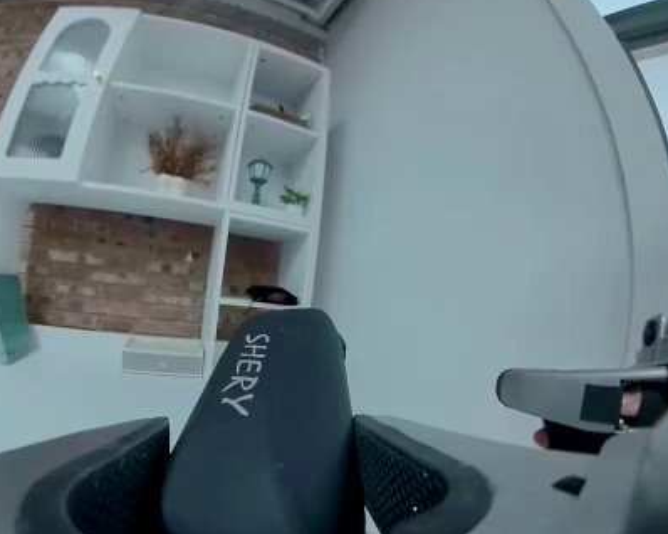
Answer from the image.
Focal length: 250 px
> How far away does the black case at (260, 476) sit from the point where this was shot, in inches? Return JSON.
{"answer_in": 2.2}
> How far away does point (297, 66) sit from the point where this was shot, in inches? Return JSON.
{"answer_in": 32.8}
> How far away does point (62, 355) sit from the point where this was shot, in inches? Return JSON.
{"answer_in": 18.2}
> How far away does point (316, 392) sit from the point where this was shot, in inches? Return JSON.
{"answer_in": 3.6}
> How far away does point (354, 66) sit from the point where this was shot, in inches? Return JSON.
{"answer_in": 43.7}
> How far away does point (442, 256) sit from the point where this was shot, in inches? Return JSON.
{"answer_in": 27.3}
